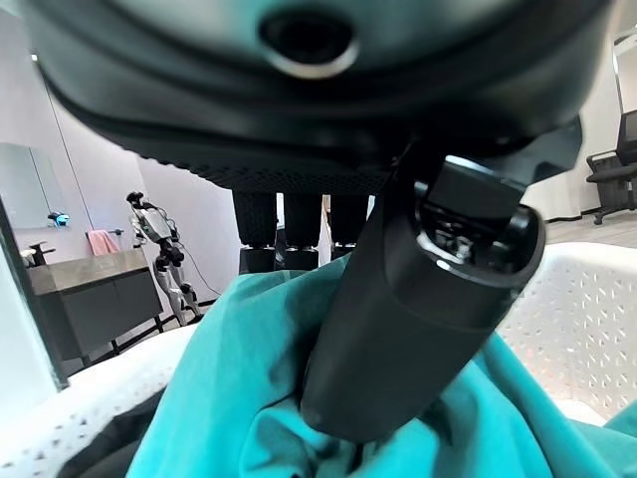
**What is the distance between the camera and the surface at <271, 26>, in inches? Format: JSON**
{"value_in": 1.7}

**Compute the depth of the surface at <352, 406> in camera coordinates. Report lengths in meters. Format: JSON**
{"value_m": 0.073}

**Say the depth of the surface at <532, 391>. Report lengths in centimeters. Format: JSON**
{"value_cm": 7.9}

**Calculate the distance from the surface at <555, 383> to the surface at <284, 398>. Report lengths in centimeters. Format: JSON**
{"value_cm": 27.3}

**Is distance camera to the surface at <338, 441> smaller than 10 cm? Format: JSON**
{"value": true}

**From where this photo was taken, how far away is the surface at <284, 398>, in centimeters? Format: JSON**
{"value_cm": 8.3}

